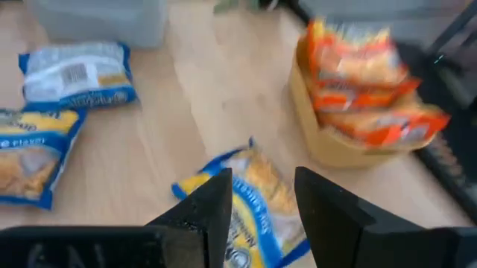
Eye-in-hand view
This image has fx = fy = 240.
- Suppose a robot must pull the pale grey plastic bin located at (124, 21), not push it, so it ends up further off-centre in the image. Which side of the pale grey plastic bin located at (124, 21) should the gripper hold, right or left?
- Left
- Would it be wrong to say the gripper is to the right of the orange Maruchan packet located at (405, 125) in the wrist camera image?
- Yes
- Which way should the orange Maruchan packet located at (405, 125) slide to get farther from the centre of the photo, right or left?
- Right
